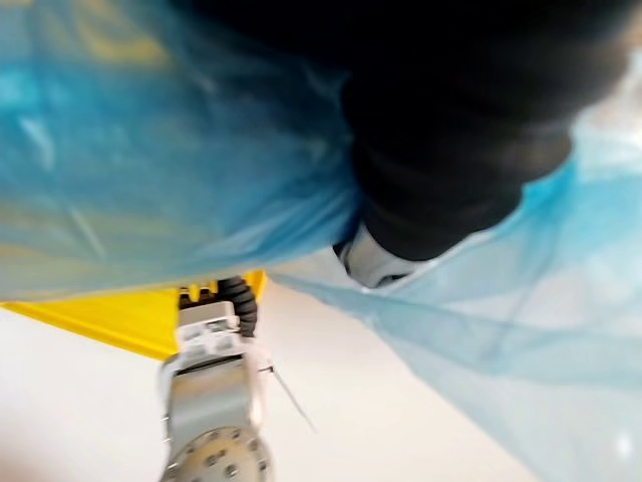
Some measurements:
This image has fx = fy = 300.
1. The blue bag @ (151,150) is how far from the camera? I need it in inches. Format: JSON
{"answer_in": 3.6}
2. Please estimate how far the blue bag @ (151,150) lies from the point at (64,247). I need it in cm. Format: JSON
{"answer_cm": 4.3}
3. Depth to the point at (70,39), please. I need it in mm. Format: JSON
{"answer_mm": 69}
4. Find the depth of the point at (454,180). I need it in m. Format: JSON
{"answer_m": 0.063}
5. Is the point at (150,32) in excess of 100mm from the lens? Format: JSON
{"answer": false}
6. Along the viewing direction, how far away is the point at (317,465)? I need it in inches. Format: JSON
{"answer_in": 19.0}
